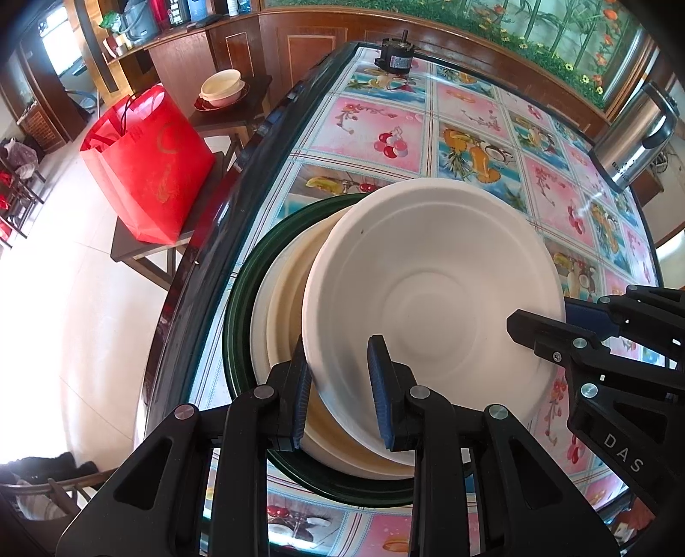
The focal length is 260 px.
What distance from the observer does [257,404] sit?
0.070 m

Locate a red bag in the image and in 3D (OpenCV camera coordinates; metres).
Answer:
[150,167], at (-0.325, -0.193, 0.337)

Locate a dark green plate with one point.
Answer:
[244, 279]

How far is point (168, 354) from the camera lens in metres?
0.179

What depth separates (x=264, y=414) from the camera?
70 millimetres

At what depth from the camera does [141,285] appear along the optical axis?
0.915 meters

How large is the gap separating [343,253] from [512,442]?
93 millimetres

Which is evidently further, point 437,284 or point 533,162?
point 533,162

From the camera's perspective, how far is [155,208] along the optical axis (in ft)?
1.316

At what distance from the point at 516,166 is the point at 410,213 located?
0.285 metres

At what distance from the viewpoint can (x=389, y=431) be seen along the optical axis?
0.066 meters

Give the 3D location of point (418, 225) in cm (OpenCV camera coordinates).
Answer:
(3.9, -2.7, 12.5)

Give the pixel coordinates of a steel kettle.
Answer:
(638, 142)

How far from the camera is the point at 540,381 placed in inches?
3.76

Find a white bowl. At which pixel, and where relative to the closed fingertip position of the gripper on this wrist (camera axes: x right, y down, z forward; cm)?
[433,296], offset (5.3, -2.6, 1.3)

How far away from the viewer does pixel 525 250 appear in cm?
11.1

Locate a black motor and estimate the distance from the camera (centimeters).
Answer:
[396, 56], 30.9 centimeters

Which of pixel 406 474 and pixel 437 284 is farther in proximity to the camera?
pixel 437 284

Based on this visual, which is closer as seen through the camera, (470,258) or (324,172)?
(470,258)

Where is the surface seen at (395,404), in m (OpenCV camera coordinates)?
(0.017, 0.037, 0.072)

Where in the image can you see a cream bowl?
(283, 296)

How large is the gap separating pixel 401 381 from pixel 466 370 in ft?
0.234

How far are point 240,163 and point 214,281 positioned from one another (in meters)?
0.138
